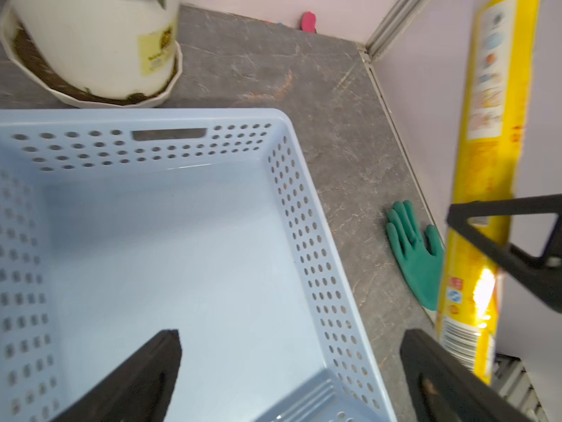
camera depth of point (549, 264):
12.5 cm
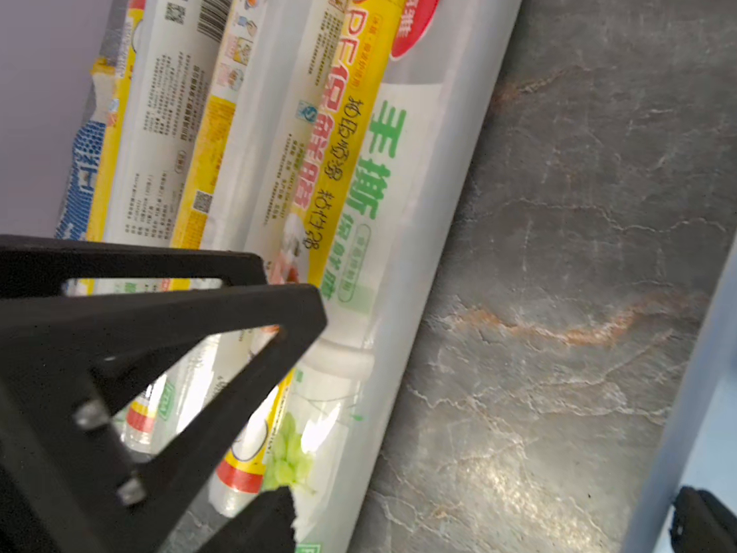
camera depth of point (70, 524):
11.2 cm
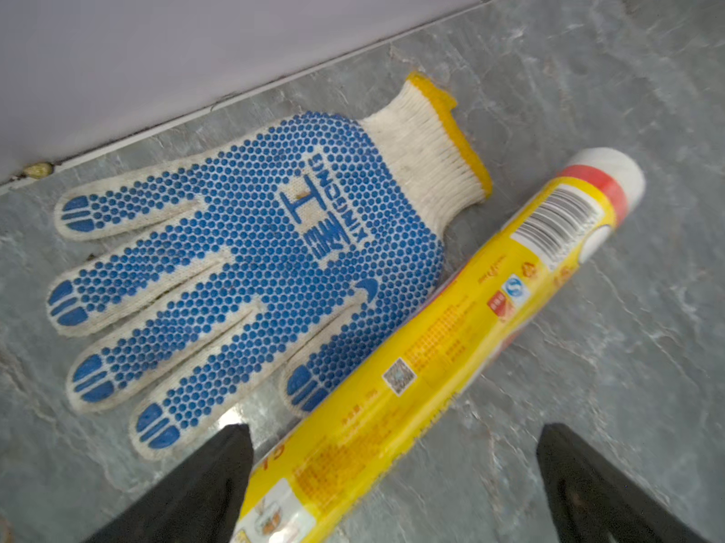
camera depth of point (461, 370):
12.6 cm
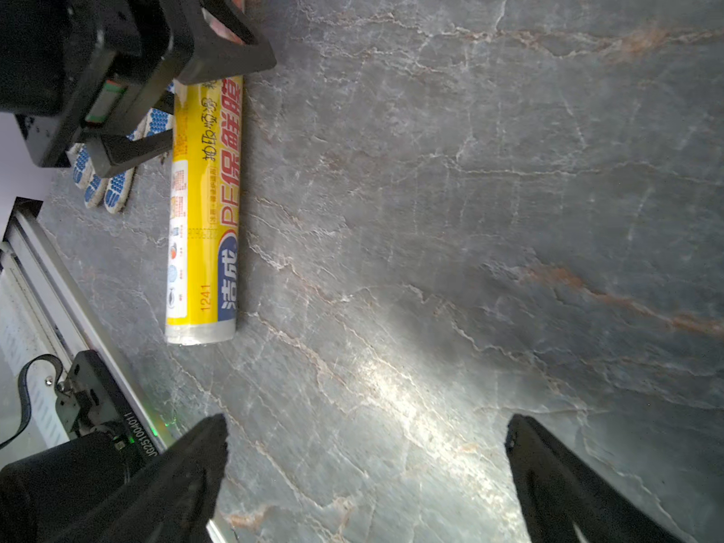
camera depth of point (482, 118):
15.0 cm
